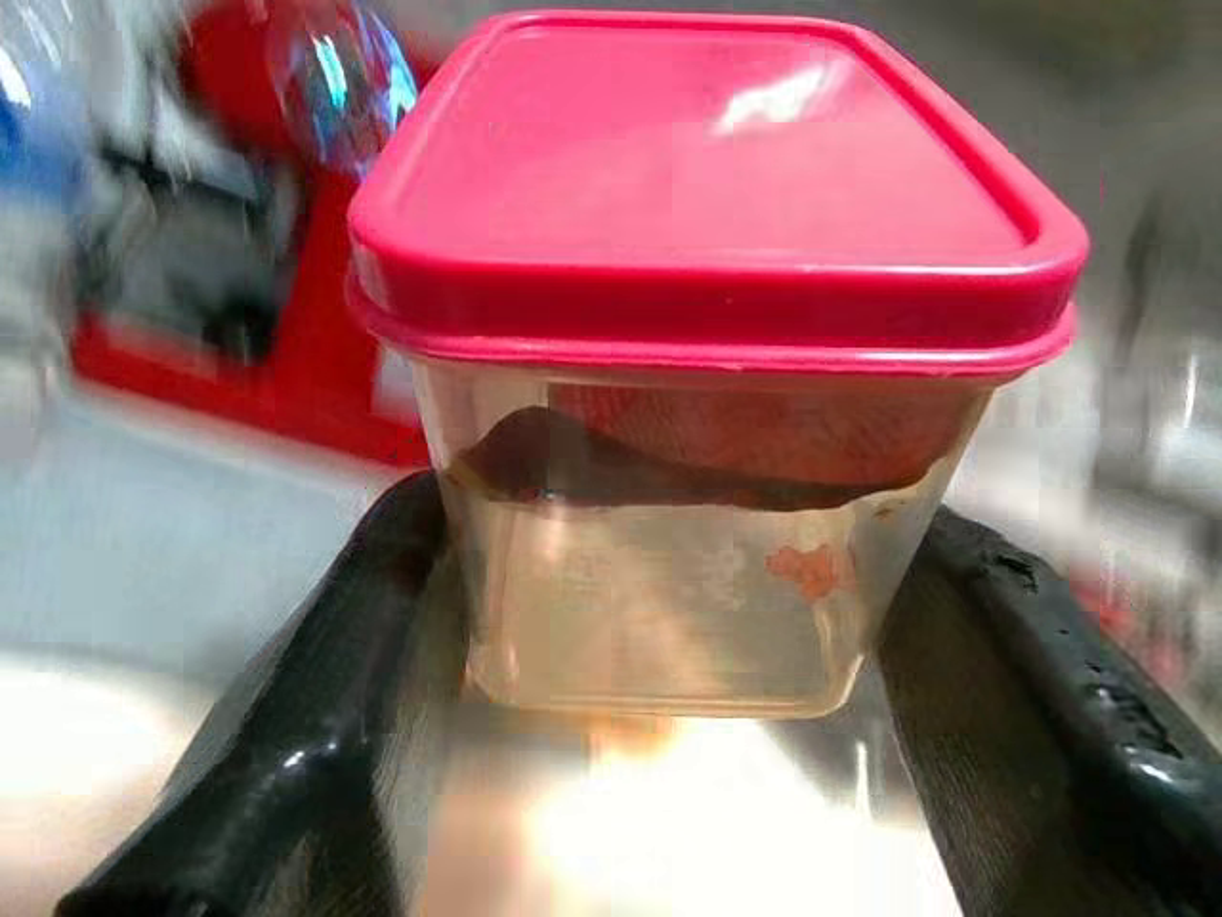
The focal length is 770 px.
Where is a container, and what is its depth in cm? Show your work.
Location: (707, 344)
Endpoints: (408, 360), (1027, 371)
Size in pixels = √((1027 − 408)² + (371 − 360)²) = 619 px
True size ≈ 4.9 cm
Distance = focal length × true size / size in pixels = 770 × 4.9 / 619 = 6.1 cm
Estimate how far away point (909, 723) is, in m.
0.09
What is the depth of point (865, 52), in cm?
9.9
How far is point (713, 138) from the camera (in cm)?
7.9
